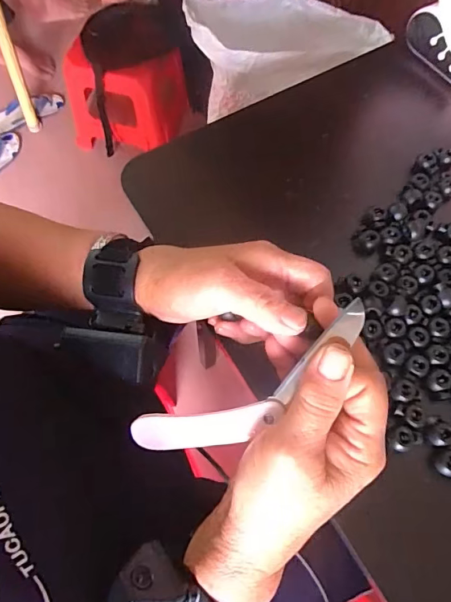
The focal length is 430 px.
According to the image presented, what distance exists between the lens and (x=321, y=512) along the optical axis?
214 millimetres

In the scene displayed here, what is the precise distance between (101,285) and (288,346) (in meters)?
0.12

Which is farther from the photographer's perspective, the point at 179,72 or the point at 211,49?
the point at 179,72

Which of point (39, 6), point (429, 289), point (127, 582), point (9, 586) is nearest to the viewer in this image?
point (9, 586)

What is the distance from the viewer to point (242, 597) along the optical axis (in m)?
0.23

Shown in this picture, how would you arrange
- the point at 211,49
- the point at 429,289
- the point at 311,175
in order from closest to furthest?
the point at 429,289 → the point at 311,175 → the point at 211,49

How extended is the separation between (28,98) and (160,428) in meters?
1.47

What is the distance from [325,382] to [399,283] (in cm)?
16.8

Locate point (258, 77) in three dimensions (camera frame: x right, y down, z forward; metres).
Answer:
(0.046, -0.313, 0.603)

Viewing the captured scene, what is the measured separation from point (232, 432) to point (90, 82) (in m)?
1.21

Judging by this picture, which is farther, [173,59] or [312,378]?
[173,59]

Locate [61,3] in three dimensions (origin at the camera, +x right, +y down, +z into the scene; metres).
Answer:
(-0.562, -1.019, 1.472)

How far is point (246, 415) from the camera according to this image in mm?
244

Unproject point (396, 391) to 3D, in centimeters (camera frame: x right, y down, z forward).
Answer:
(12.5, 6.7, 31.6)

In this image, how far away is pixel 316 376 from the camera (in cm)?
21.7

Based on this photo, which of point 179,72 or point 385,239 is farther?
point 179,72

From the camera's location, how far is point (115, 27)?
118.9 centimetres

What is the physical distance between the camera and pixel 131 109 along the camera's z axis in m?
1.21

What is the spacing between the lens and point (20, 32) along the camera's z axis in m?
1.50

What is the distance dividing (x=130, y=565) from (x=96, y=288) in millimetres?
157

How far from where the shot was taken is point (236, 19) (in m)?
0.74

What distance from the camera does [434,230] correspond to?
0.37 m

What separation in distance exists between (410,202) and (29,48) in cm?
165.6
